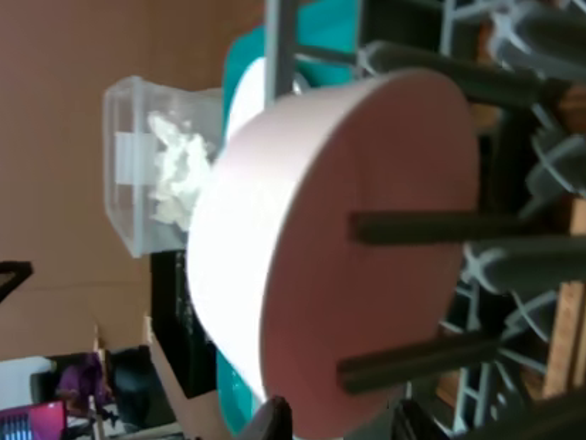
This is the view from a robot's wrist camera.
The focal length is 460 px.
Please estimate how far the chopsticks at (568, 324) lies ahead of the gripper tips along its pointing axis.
about 2.4 in

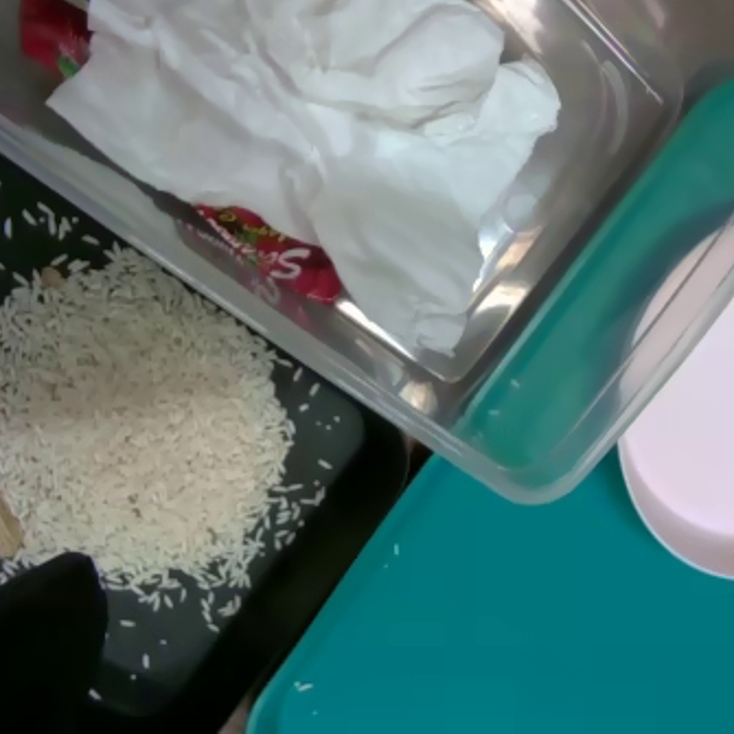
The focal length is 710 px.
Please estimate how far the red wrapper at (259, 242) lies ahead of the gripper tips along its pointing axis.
about 6.7 in

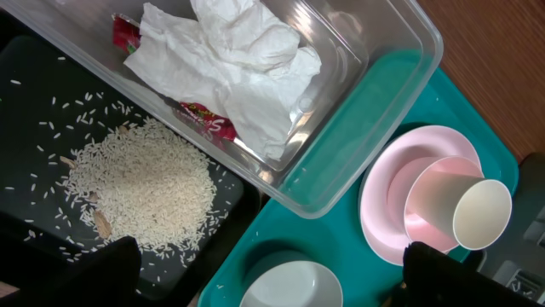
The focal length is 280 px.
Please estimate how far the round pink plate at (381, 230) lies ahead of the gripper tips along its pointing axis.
about 8.3 in

